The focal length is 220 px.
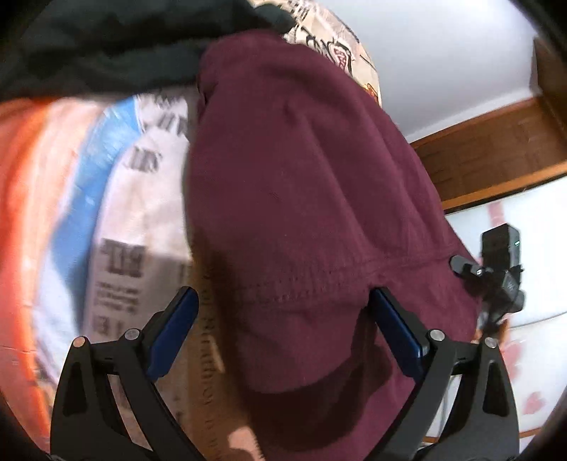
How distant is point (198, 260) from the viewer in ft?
0.383

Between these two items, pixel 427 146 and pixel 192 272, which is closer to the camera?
pixel 192 272

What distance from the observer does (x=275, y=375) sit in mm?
87

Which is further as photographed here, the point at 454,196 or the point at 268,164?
the point at 454,196

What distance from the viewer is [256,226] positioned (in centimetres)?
9.8

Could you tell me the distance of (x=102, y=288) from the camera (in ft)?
0.281

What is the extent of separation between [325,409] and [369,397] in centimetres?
2.5

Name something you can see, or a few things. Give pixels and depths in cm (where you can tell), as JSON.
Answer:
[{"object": "maroon sweatshirt", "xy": [301, 177], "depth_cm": 10.1}, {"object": "wooden door", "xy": [496, 160]}, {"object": "newsprint bedspread", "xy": [135, 220], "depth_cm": 10.3}, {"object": "black garment", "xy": [106, 46]}]

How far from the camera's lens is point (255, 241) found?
96 mm

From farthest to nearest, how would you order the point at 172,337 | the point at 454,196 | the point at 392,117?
the point at 392,117 → the point at 454,196 → the point at 172,337

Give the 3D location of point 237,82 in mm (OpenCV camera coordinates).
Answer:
(-28, -88, 107)

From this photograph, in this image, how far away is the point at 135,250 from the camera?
0.101m

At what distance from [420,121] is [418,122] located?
2.6cm

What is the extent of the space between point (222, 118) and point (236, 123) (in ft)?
0.033

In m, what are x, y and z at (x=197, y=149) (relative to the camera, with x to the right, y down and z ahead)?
(-0.049, -0.045, 0.111)

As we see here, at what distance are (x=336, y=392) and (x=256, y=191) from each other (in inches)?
4.28

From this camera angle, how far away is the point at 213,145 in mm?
108

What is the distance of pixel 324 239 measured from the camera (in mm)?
96
